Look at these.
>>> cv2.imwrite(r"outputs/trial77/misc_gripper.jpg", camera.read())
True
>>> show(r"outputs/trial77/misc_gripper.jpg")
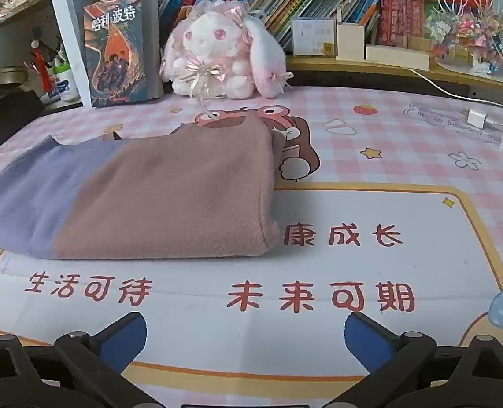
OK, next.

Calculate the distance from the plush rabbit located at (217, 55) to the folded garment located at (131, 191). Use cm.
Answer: 31.4 cm.
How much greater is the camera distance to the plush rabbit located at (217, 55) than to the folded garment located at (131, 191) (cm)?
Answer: 20.2 cm.
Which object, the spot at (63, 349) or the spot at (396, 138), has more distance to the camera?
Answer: The spot at (396, 138).
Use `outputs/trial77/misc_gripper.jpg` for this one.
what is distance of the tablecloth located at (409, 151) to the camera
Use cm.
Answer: 36.9 cm.
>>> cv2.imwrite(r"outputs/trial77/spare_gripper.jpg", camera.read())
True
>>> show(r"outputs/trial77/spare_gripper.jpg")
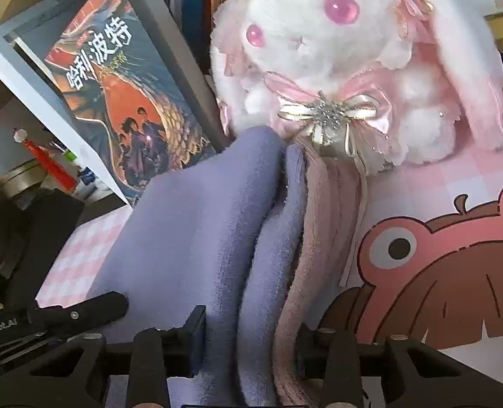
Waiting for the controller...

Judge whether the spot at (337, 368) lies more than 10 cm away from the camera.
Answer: No.
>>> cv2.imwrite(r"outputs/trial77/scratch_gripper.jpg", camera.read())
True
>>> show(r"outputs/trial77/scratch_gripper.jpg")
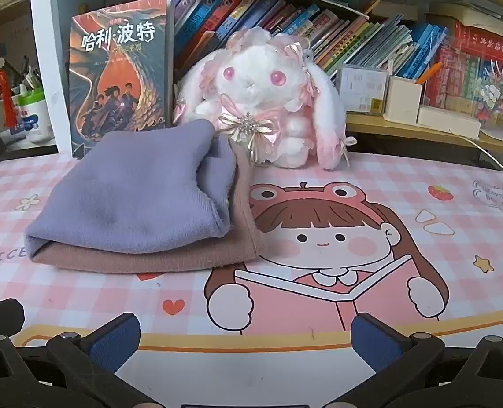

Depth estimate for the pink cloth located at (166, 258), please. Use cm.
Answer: 25.1 cm.
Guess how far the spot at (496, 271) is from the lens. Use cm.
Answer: 26.2 cm.
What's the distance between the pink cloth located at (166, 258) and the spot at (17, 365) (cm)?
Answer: 19.5 cm.
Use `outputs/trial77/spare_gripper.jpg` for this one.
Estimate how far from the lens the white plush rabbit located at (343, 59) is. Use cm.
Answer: 17.5 cm.
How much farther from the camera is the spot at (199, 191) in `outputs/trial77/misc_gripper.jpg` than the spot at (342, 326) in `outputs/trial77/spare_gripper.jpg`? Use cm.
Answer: 11.5 cm.
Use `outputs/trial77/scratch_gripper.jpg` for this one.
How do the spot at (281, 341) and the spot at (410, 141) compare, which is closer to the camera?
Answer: The spot at (281, 341).
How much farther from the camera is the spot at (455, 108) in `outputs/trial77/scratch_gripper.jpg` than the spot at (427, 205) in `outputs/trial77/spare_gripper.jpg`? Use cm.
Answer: 32.1 cm.
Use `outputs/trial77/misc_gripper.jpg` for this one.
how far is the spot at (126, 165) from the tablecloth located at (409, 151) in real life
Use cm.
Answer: 33.0 cm.
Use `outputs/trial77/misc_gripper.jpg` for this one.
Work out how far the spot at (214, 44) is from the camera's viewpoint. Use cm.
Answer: 49.1 cm.
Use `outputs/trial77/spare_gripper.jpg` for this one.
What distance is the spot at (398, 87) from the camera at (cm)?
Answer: 17.4 cm.
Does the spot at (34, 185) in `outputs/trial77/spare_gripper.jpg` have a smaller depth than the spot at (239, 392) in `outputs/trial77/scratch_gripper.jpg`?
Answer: No.
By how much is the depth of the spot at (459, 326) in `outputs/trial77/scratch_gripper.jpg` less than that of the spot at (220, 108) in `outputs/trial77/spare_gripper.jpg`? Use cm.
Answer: 6.5 cm.
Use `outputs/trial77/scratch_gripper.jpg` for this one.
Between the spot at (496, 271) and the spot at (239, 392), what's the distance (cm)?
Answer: 27.8 cm.
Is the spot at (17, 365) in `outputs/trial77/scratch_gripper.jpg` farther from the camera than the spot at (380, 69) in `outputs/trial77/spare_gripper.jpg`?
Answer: No.
